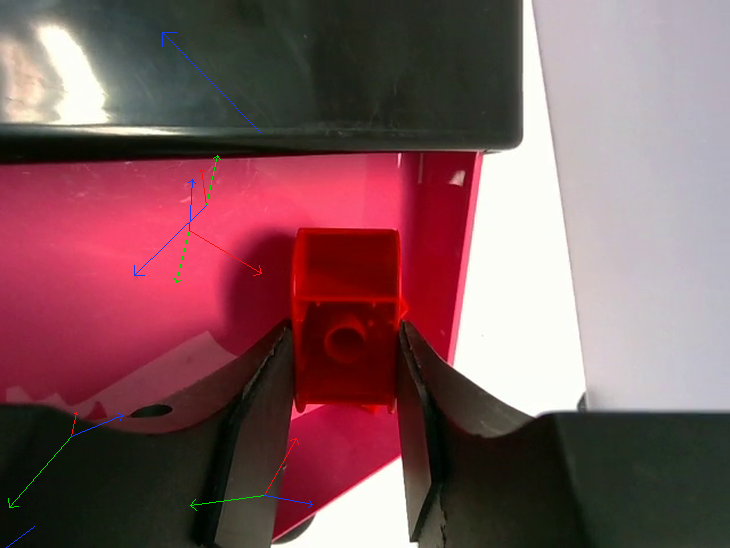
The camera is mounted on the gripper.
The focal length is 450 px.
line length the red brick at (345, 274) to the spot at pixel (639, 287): 57 centimeters
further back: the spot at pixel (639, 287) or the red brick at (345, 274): the spot at pixel (639, 287)
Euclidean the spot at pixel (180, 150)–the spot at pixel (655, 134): 54 centimeters
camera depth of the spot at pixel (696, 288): 53 centimeters
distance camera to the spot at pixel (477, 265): 47 centimeters
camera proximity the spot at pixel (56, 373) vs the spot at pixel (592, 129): the spot at pixel (56, 373)
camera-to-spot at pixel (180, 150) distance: 8 centimeters
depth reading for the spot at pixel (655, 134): 47 centimeters
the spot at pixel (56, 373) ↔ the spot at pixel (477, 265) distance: 41 centimeters
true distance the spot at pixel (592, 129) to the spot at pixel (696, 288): 23 centimeters
